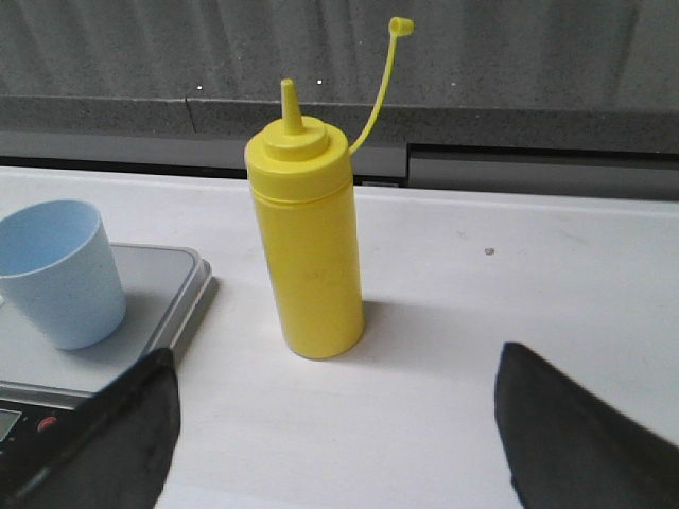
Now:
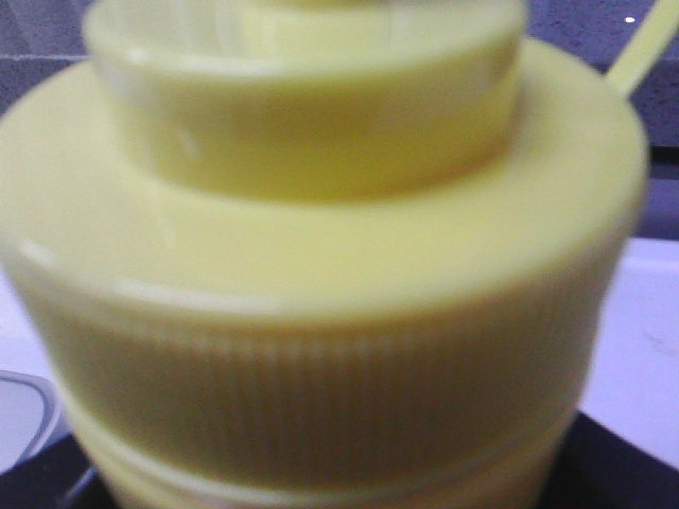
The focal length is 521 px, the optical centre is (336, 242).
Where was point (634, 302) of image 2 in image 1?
[458, 219]
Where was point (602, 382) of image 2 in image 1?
[435, 251]
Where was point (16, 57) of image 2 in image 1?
[132, 98]
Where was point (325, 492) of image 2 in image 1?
[319, 205]
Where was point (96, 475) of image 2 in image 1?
on the gripper
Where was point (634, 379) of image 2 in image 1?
[449, 249]
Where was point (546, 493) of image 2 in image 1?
on the gripper
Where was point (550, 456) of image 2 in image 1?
on the gripper
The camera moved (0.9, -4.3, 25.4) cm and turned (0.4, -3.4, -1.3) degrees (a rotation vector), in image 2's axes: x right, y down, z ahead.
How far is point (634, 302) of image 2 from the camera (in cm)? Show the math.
Match in image 1: (458, 219)
Lens distortion: small
Corrected for the turn = (458, 219) rotated by (-0.4, 3.4, 1.3) degrees = (492, 225)
Parallax in x = 492 − 634 = -142 px
Pixels from centre = 492 − 336 = 156 px
Depth = (focal length × move right − pixels from centre × move ahead) ÷ parallax = (521 × 0.9 − 156 × 25.4) ÷ (-142) = (468.9 − 3962.4) ÷ (-142) = -3493.5 ÷ (-142) = 24.6 cm
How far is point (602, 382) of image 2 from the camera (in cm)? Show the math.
Match in image 1: (435, 251)
Lens distortion: small
Corrected for the turn = (435, 251) rotated by (-0.4, 3.4, 1.3) degrees = (467, 257)
Parallax in x = 467 − 602 = -135 px
Pixels from centre = 467 − 336 = 131 px
Depth = (focal length × move right − pixels from centre × move ahead) ÷ parallax = (521 × 0.9 − 131 × 25.4) ÷ (-135) = (468.9 − 3327.4) ÷ (-135) = -2858.5 ÷ (-135) = 21.2 cm
